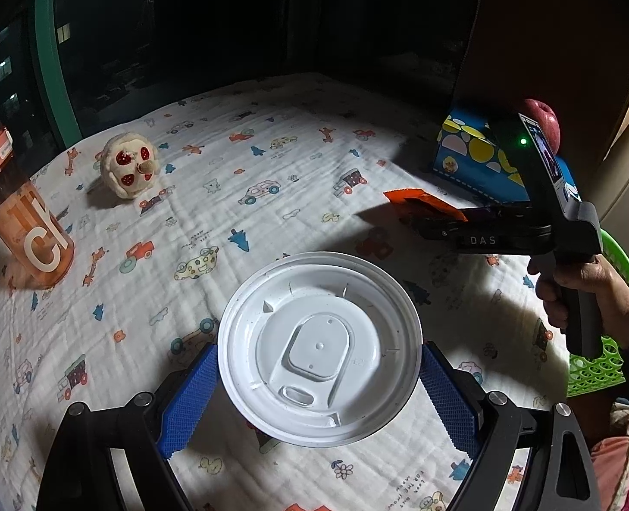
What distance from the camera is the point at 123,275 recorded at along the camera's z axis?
218mm

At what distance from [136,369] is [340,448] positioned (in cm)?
16.9

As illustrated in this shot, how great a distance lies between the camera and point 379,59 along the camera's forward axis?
1.733 feet

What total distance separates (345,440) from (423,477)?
107 mm

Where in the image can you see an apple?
(541,116)

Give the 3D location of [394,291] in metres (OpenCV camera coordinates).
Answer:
(0.041, 0.018, 0.129)

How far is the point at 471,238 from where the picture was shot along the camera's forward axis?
17.6 centimetres

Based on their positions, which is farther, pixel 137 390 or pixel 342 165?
pixel 342 165

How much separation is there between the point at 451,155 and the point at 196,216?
32.8 cm

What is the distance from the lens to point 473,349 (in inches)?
7.41

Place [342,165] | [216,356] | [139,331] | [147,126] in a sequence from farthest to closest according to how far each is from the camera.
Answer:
1. [147,126]
2. [342,165]
3. [139,331]
4. [216,356]

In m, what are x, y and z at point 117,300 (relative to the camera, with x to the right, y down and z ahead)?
(-0.190, 0.040, 0.201)

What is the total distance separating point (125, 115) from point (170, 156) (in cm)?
19.8

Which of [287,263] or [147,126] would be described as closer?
[287,263]

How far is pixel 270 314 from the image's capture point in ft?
0.427

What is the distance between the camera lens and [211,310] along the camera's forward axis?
0.203 metres

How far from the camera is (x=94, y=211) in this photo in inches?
10.87

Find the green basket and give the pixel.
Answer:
[595,368]

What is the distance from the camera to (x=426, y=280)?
9.16 inches
